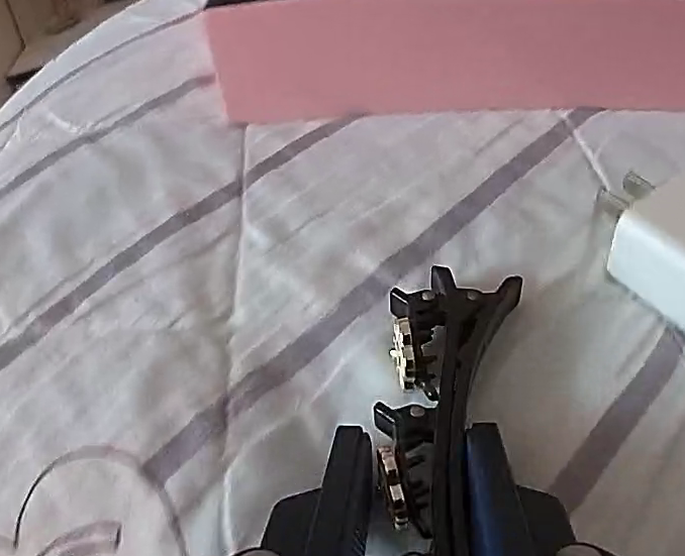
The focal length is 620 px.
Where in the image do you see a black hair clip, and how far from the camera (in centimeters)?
(441, 388), 12.3 centimeters

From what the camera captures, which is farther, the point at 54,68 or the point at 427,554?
the point at 54,68

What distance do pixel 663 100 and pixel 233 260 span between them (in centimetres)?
15.7

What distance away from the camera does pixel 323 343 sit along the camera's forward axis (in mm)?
145

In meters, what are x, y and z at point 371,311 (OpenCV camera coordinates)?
(0.007, 0.008, 0.150)

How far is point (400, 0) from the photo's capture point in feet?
0.585

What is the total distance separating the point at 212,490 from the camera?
0.399 ft

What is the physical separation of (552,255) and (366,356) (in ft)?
0.186

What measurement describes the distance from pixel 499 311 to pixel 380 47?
3.93 inches

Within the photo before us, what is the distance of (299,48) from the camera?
0.632 feet

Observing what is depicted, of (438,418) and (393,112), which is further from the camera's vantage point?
(393,112)

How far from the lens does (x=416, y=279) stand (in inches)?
6.11

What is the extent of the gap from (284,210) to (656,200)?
10.2 cm

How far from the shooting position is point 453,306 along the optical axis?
0.137m

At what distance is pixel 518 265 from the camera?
15.5cm

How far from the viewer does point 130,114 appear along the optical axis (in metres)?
0.225

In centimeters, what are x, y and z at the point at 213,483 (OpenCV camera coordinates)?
(-2.7, 4.2, 12.3)

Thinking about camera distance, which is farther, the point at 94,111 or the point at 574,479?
the point at 94,111
